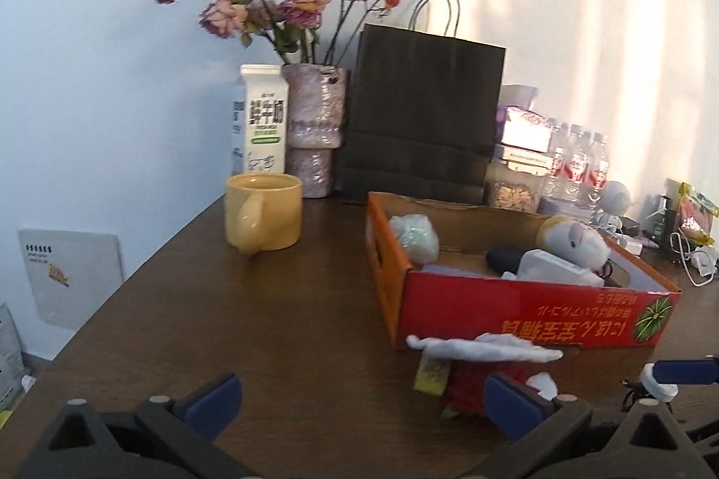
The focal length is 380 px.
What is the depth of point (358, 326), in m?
0.333
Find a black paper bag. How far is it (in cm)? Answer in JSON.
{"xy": [424, 95], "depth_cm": 59.2}
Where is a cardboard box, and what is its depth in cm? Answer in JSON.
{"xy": [421, 304], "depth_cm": 28.2}
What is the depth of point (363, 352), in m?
0.302
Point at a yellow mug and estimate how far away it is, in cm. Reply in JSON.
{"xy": [262, 203], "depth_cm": 40.9}
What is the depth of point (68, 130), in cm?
68.3
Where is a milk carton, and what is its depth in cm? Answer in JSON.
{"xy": [259, 102], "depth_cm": 53.7}
